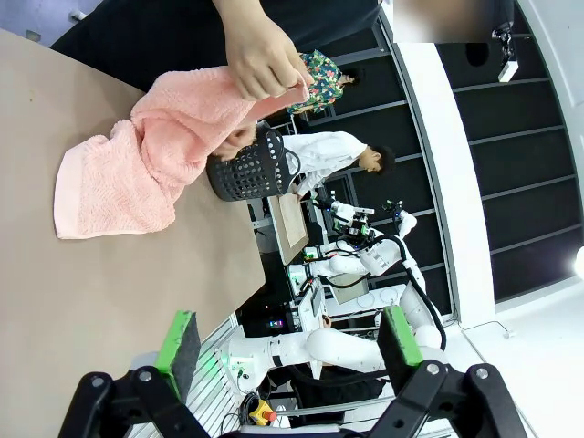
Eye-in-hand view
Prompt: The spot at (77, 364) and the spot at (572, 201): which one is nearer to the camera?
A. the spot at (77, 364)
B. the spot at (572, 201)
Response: A

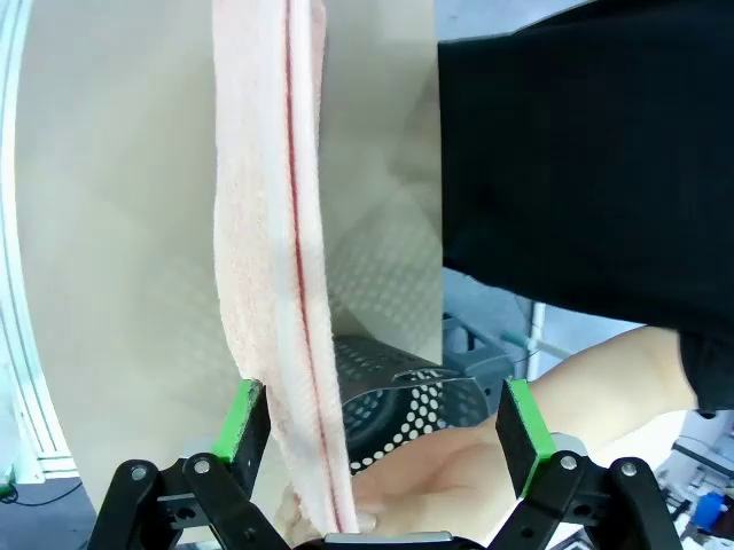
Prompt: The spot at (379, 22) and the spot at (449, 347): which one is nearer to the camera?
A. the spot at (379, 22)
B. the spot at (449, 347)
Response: A

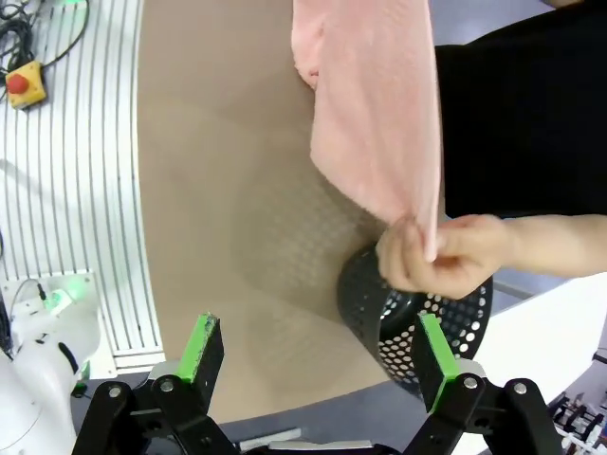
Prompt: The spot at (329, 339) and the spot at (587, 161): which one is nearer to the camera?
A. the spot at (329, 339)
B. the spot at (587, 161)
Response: B

